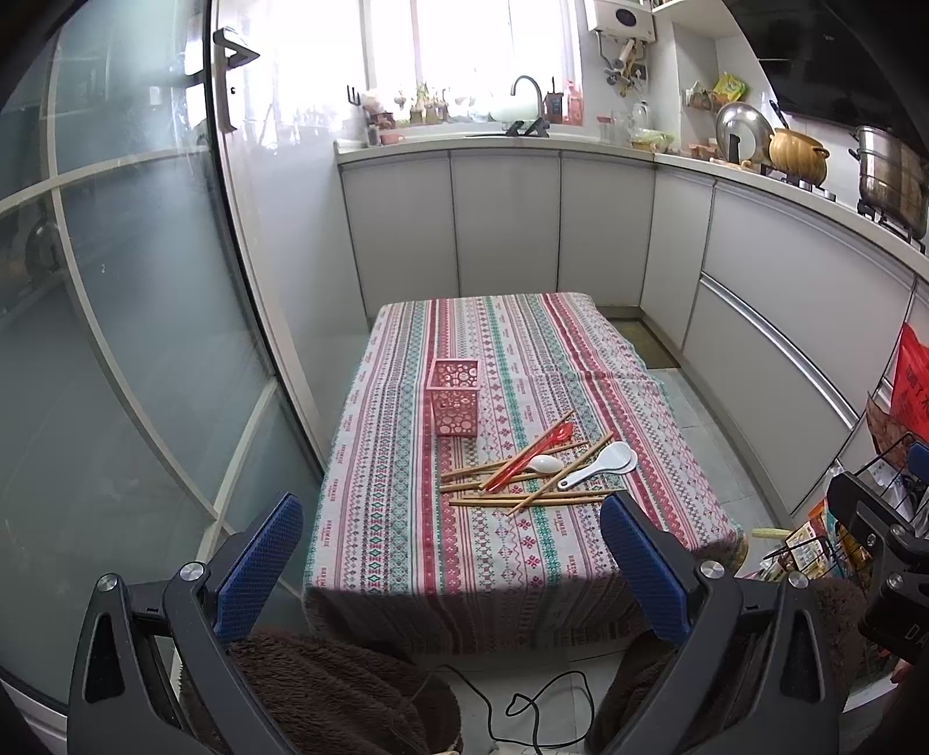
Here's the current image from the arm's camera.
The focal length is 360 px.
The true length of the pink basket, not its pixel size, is 12.2 cm.
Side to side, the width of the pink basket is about 7.0 cm.
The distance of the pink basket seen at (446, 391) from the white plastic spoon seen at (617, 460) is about 28.3 cm.
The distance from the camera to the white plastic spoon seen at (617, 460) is 50.3 cm.
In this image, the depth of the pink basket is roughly 51.6 cm.
